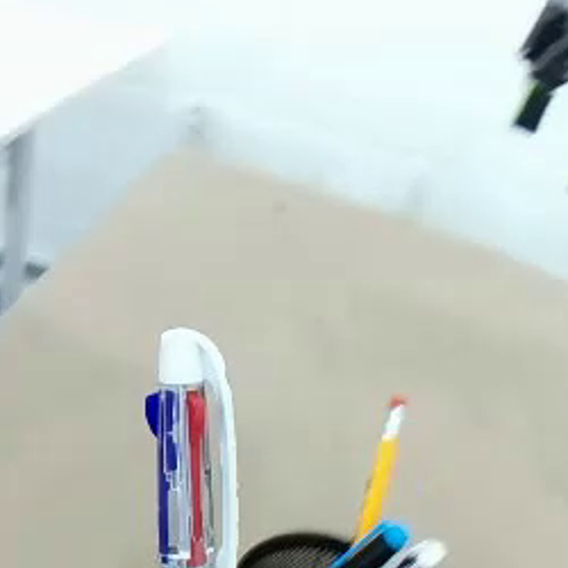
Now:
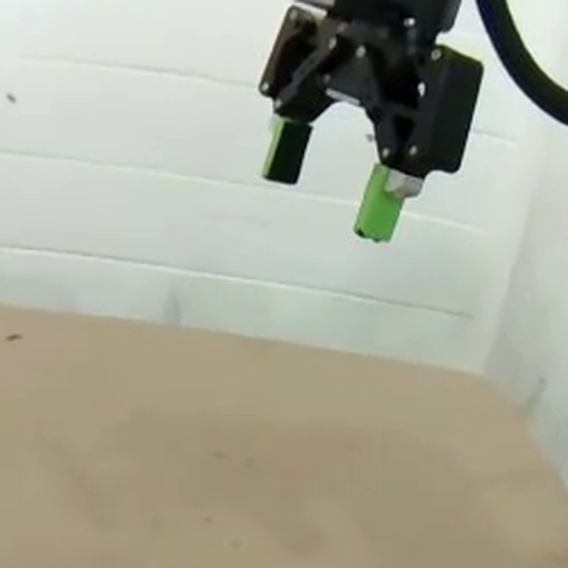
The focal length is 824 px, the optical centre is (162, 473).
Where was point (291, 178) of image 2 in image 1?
[532, 127]
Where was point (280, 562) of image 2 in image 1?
[458, 433]
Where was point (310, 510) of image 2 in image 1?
[491, 400]
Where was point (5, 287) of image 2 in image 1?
[259, 153]
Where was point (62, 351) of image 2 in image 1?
[316, 229]
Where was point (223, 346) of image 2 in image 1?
[450, 252]
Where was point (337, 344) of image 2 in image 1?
[557, 268]
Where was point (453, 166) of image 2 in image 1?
out of view
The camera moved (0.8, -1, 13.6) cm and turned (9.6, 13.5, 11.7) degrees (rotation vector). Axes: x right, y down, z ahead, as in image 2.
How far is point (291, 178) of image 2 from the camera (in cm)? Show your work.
Same point in image 1: (532, 127)
Lens distortion: too large to triangulate
Depth by eye ≈ 45.5 cm
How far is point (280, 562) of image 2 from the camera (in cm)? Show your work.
Same point in image 1: (458, 433)
Lens distortion: too large to triangulate
Depth by eye ≈ 46.7 cm
